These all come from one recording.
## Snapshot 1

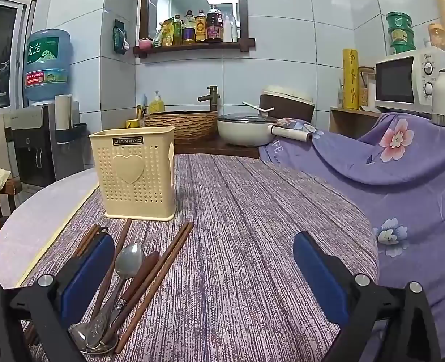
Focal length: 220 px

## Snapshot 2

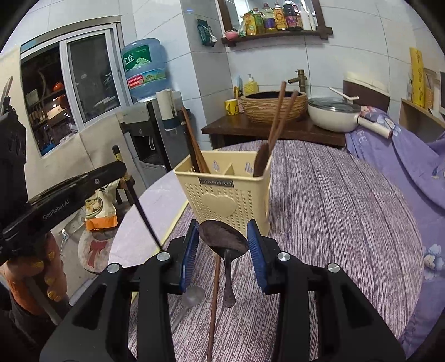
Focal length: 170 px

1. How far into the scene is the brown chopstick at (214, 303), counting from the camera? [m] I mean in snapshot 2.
0.21
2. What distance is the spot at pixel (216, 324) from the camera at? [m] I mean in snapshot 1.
0.18
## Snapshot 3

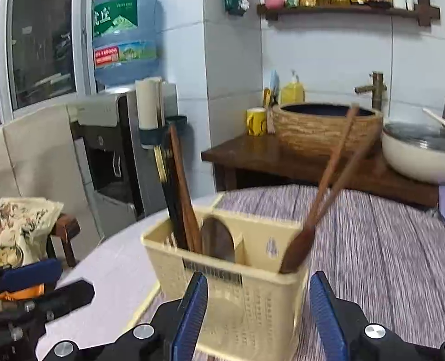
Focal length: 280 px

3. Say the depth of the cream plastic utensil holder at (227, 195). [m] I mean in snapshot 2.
0.24
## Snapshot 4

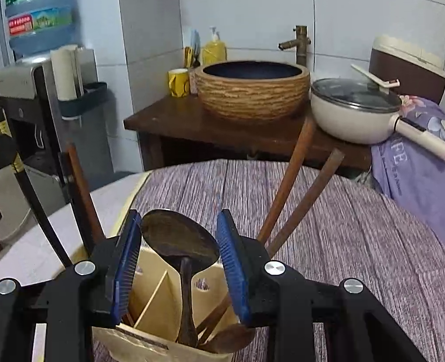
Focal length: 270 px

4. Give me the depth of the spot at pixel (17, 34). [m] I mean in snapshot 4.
0.60
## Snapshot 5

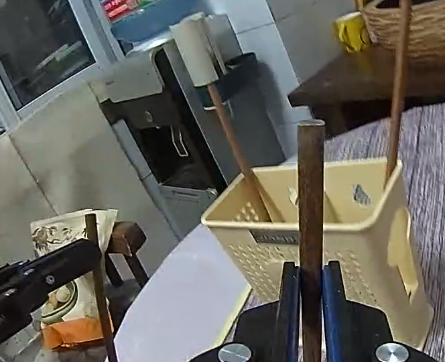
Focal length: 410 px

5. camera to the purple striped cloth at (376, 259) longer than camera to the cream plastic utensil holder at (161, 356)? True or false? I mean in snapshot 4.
true
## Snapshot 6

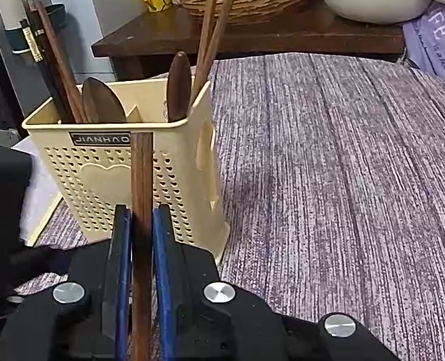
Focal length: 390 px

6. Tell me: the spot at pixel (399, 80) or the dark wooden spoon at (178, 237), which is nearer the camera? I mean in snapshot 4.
dark wooden spoon at (178, 237)
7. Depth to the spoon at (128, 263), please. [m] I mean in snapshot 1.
0.26
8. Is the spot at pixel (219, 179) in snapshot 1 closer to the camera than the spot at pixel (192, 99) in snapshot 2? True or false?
true
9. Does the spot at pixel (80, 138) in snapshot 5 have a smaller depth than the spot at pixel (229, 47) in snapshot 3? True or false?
false
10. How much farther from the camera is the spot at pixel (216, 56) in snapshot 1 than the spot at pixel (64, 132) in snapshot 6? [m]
0.94
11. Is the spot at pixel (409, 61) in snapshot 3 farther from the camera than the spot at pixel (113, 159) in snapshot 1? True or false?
true
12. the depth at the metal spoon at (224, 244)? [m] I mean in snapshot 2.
0.11
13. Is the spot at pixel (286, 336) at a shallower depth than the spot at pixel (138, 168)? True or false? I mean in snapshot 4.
true
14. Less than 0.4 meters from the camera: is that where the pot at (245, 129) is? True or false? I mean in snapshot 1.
false
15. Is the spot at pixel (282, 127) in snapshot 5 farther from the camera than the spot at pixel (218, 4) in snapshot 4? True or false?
true
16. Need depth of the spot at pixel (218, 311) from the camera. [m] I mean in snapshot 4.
0.19
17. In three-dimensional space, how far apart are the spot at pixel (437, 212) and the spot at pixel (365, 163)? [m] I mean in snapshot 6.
0.11
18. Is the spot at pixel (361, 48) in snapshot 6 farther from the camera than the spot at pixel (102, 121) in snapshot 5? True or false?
false
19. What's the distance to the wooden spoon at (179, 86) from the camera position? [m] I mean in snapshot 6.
0.22
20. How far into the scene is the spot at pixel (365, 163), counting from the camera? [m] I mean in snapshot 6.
0.42
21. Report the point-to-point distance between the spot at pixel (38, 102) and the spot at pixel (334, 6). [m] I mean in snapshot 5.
0.95
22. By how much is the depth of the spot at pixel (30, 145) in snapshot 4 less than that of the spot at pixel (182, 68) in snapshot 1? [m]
0.40
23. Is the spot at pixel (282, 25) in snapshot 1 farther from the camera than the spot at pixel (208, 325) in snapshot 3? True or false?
true
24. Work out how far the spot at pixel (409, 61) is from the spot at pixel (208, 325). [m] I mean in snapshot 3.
1.13
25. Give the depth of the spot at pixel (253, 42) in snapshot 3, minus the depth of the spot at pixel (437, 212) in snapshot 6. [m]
0.80
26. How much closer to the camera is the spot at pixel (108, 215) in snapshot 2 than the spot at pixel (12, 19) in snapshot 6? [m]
0.29
